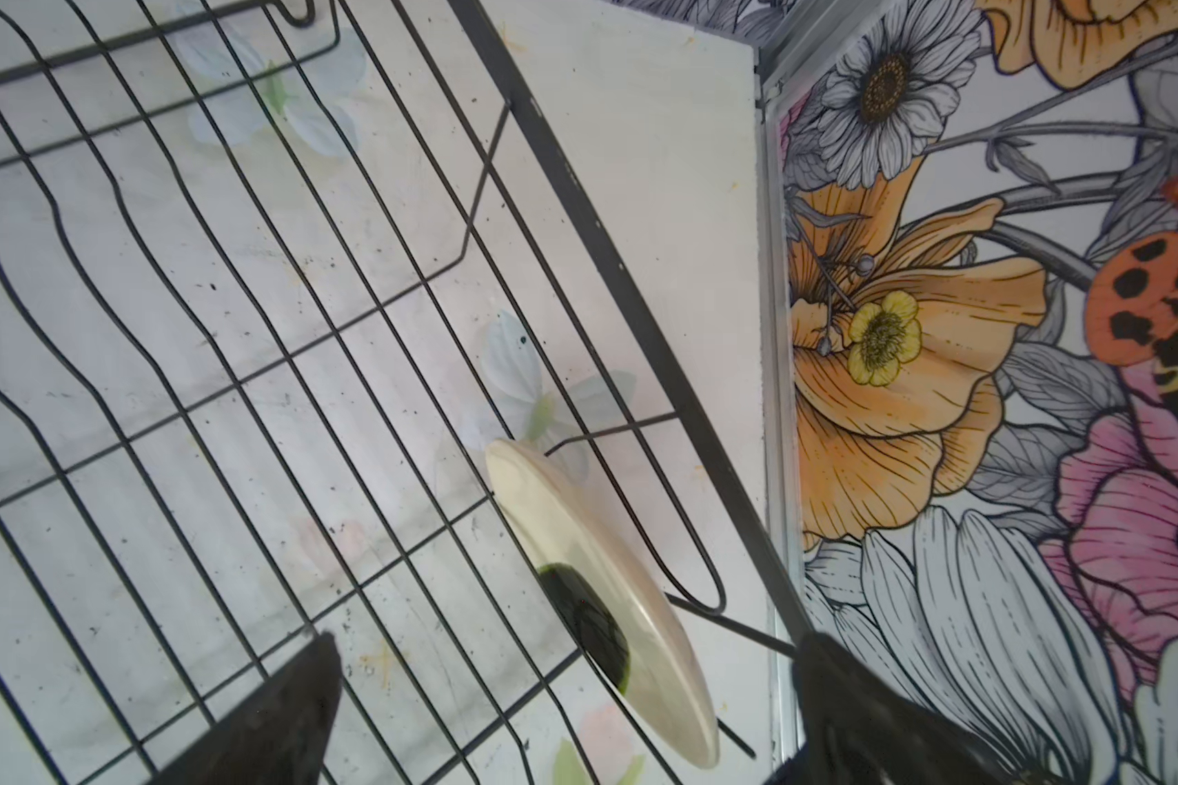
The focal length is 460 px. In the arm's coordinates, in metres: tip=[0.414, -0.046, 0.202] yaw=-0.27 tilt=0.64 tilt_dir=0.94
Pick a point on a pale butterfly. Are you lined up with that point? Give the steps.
Pale butterfly: pixel (336, 71)
Spot straight below the gripper: (484, 527)
Gap right in the picture ≈ -0.093 m
Gap up in the picture ≈ 0.256 m
Picture right, in the arm's axes = (cos(yaw), sin(yaw)) = (cos(-0.27), sin(-0.27)) = (0.964, -0.267)
Picture up, in the arm's axes = (-sin(yaw), cos(yaw)) = (0.267, 0.964)
Move = gap right * picture right + gap up * picture up = -0.093 * (0.964, -0.267) + 0.256 * (0.267, 0.964) = (-0.021, 0.272) m
Goal = tip + move = (0.414, -0.046) + (-0.021, 0.272) = (0.393, 0.226) m
Distance to move = sqrt((-0.021)^2 + 0.272^2) = 0.273 m
Lined up (within 0.02 m)? 0.273 >= 0.02, so no
